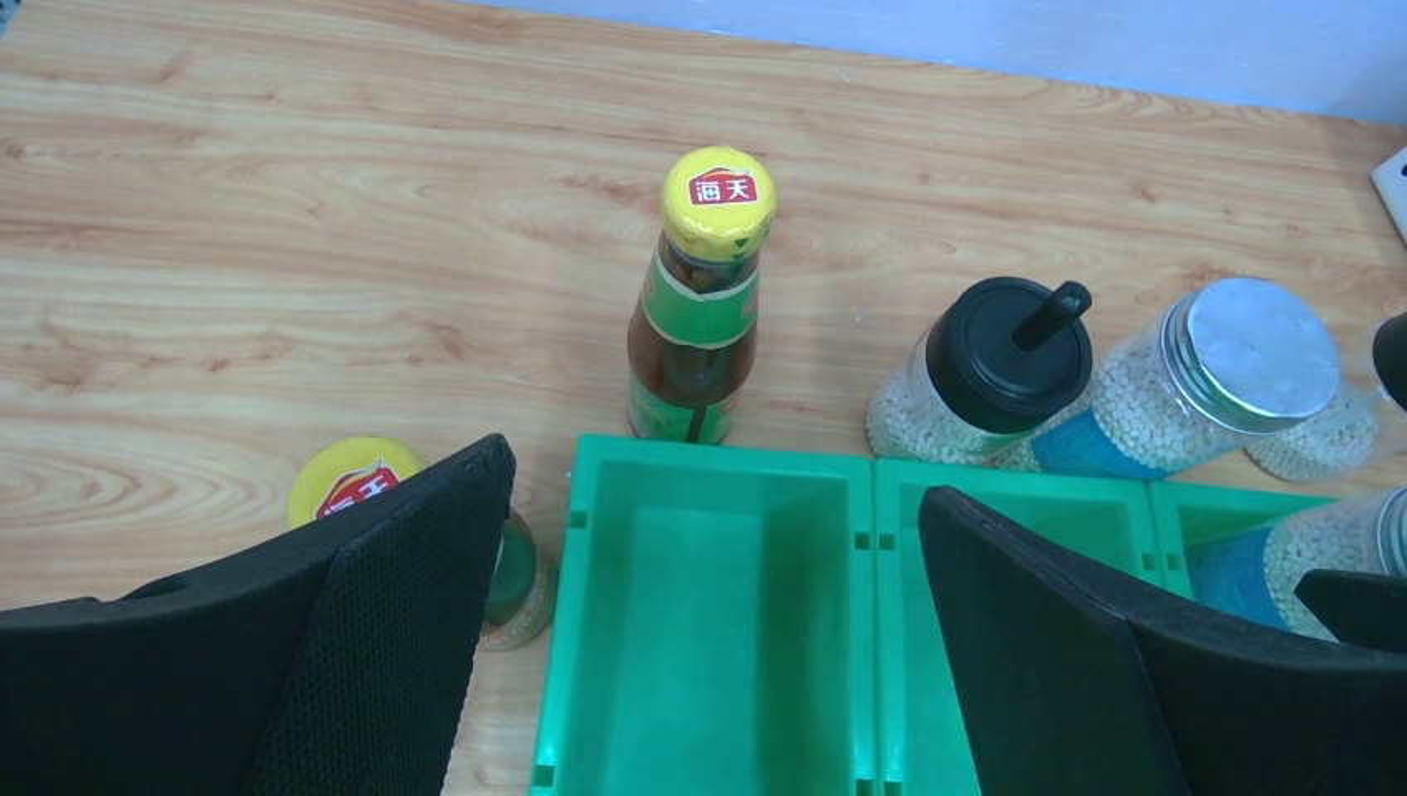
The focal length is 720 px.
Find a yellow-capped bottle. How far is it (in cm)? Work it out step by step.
Location: (691, 340)
Opposite edges: (644, 286), (758, 302)
Apparent size = √((758 − 644)² + (302 − 286)²) = 115 px
Real size ≈ 3.8 cm
Distance = focal length × real size / apparent size = 720 × 3.8 / 115 = 23.8 cm
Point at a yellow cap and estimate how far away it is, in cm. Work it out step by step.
Location: (720, 194)
Opposite edges: (719, 146), (719, 261)
Apparent size = 261 − 146 = 115 px
Real size ≈ 3.3 cm
Distance = focal length × real size / apparent size = 720 × 3.3 / 115 = 20.7 cm
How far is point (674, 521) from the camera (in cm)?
35.5
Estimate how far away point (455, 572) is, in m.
0.12
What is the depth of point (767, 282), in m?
0.41
